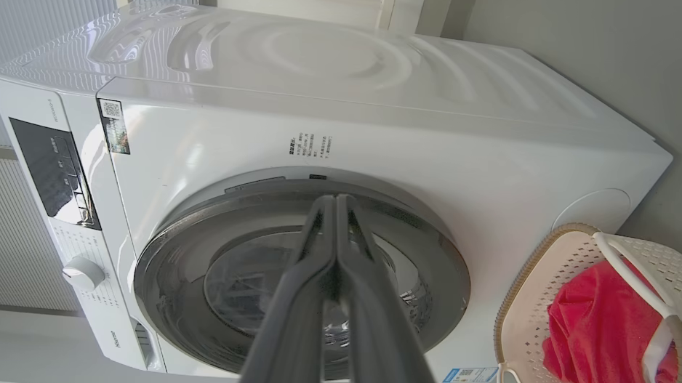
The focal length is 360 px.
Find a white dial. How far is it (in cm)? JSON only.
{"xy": [83, 275], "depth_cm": 53.6}
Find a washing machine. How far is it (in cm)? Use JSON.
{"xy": [197, 115], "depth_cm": 40.2}
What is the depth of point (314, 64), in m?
0.549
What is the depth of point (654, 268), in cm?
37.7
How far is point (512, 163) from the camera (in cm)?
41.8
